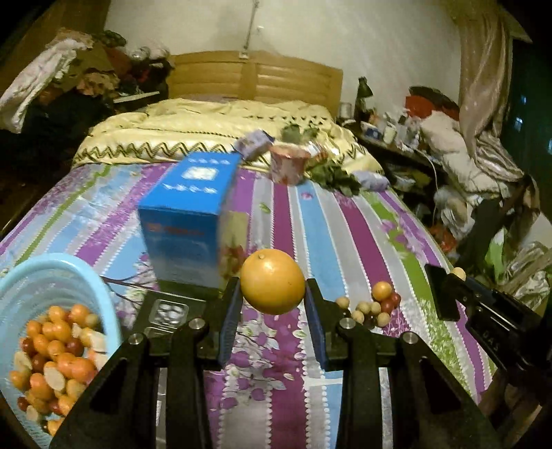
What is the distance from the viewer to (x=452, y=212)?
1032mm

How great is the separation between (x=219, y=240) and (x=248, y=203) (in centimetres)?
35.8

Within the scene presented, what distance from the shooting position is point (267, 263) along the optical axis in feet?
0.35

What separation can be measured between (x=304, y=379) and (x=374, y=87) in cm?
202.4

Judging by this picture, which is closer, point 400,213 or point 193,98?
point 400,213

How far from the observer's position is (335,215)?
559mm

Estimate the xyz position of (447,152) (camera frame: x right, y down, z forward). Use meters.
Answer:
(1.215, -0.548, 1.055)

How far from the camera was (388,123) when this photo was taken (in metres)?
1.20

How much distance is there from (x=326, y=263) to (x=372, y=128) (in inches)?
47.43

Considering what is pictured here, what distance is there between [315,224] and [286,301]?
1.394 feet

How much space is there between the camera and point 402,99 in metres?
1.43

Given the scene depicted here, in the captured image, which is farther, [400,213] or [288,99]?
[288,99]

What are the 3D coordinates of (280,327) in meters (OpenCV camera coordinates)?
(0.008, 0.146, 0.297)

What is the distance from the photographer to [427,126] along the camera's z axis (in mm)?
1153

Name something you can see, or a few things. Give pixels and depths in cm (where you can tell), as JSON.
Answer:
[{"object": "black box", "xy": [166, 311], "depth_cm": 18.7}, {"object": "pink cup", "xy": [288, 168], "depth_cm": 62.3}, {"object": "blue carton", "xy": [193, 218], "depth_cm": 17.6}, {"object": "light-blue basket", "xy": [21, 276]}]

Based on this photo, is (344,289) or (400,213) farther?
(400,213)

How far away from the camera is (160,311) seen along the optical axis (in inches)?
7.31

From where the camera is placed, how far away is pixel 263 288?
10.1 cm
